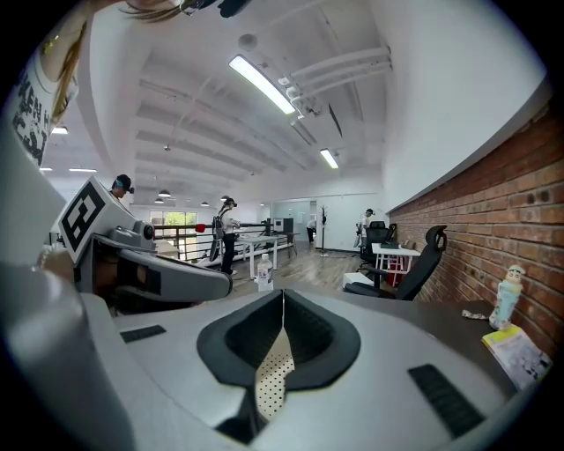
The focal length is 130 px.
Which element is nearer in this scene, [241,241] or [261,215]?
[241,241]

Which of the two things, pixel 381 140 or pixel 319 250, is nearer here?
pixel 381 140

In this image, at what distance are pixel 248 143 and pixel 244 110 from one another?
1660 millimetres

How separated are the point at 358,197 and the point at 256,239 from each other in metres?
3.830

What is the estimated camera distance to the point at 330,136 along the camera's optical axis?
231.6cm

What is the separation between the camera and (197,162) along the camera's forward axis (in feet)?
15.471

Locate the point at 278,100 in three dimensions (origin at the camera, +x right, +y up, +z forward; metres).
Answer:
(-0.066, 1.830, 1.548)

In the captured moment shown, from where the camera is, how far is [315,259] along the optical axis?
3.975 metres

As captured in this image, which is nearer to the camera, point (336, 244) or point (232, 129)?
point (232, 129)

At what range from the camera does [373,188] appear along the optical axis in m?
4.004

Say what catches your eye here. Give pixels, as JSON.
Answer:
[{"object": "perforated floor", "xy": [270, 374]}]

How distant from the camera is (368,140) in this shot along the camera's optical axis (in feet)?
8.742

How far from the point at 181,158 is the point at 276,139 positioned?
3873mm

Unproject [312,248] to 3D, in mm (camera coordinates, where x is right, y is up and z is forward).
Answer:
(1215, -1021, 5450)

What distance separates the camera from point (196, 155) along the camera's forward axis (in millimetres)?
4176

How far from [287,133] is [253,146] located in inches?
58.36

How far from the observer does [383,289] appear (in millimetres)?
1821

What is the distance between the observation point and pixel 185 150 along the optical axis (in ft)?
11.469
